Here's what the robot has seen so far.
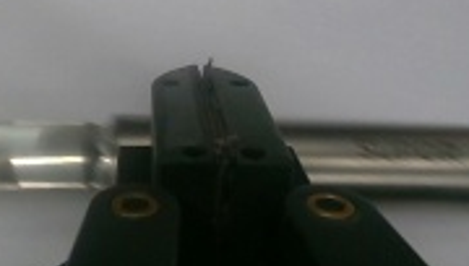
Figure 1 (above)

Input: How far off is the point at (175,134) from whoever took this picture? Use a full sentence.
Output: The point at (175,134) lies at roughly 8.9 centimeters from the camera.
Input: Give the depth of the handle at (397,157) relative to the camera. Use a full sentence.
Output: From the lens, the handle at (397,157) is about 15.0 centimeters away.
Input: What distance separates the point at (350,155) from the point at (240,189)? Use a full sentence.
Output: The segment joining the point at (350,155) and the point at (240,189) has a length of 7.0 centimeters.
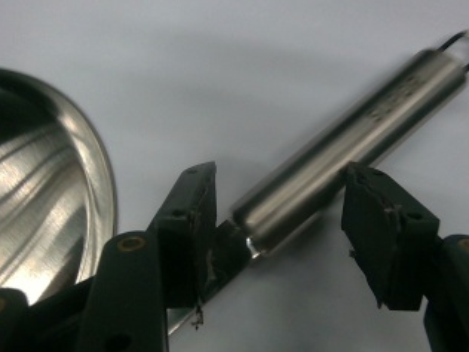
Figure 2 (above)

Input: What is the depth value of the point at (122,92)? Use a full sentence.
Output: The distance between the lens and the point at (122,92) is 14.5 centimeters.
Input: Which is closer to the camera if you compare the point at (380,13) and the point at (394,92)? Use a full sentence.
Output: In this photo, of the point at (380,13) and the point at (394,92), the one closer to the camera is the point at (394,92).
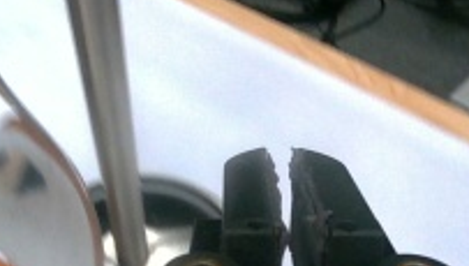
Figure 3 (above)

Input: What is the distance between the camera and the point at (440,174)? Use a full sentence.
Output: In camera coordinates, the point at (440,174) has a depth of 37.5 centimeters.
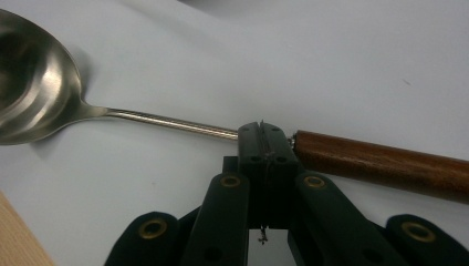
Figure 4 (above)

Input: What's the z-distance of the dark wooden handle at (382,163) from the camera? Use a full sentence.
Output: The range from the camera to the dark wooden handle at (382,163) is 11.1 centimeters.
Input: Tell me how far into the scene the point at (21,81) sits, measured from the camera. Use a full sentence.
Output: The point at (21,81) is at a depth of 15.4 centimeters.
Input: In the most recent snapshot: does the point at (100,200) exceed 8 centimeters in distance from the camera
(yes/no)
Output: yes
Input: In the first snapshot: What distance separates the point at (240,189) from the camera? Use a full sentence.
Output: The depth of the point at (240,189) is 8.3 centimeters.
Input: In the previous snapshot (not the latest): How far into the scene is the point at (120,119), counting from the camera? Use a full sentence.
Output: From the lens, the point at (120,119) is about 21.3 centimeters away.
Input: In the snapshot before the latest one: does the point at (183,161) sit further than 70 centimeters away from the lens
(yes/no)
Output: no
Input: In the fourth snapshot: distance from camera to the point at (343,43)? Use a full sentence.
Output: The point at (343,43) is at a depth of 15.7 centimeters.
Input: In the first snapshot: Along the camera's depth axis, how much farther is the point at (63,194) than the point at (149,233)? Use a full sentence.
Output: The distance from the camera to the point at (63,194) exceeds that to the point at (149,233) by 7.2 centimeters.
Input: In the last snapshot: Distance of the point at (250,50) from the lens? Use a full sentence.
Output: Looking through the camera, the point at (250,50) is about 16.3 centimeters away.
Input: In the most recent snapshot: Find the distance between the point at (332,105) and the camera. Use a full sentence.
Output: Along the camera's viewing axis, the point at (332,105) is 14.0 centimeters out.
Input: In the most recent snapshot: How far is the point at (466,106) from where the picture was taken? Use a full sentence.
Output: From where the picture was taken, the point at (466,106) is about 13.1 centimeters away.
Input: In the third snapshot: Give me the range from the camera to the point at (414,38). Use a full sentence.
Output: The z-distance from the camera to the point at (414,38) is 170.5 centimeters.
